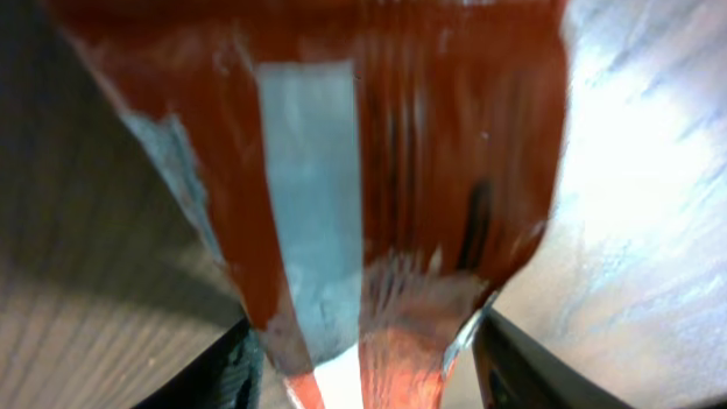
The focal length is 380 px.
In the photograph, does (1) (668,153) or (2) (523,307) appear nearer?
(1) (668,153)

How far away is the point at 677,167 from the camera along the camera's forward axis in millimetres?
74

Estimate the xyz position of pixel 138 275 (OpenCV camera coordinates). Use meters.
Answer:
(-0.048, 0.015, 0.080)

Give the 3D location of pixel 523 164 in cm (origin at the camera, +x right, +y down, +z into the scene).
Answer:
(2.7, -0.7, 6.4)

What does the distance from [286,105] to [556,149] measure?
0.046 m

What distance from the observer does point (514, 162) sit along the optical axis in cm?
6.3

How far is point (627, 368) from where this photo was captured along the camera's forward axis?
0.488ft

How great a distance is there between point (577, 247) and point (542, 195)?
2.6cm

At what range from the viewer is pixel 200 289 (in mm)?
86

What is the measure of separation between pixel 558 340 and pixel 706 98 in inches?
3.45

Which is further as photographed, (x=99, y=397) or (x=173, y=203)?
(x=99, y=397)

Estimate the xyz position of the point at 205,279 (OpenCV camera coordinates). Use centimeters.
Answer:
(-3.5, 1.7, 8.3)

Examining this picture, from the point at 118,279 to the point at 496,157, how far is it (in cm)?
8.0

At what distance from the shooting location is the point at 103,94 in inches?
1.99

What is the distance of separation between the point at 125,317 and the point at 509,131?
9.5cm

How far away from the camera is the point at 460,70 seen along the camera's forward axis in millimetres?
51

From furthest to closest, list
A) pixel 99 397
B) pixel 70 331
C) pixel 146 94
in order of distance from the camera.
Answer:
pixel 99 397 → pixel 70 331 → pixel 146 94

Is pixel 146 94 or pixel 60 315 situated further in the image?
pixel 60 315

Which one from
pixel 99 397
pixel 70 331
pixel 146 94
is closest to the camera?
pixel 146 94

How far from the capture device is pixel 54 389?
0.114m

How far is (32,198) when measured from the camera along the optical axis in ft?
0.207

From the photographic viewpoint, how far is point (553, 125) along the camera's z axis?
60mm

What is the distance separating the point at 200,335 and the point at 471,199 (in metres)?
0.079
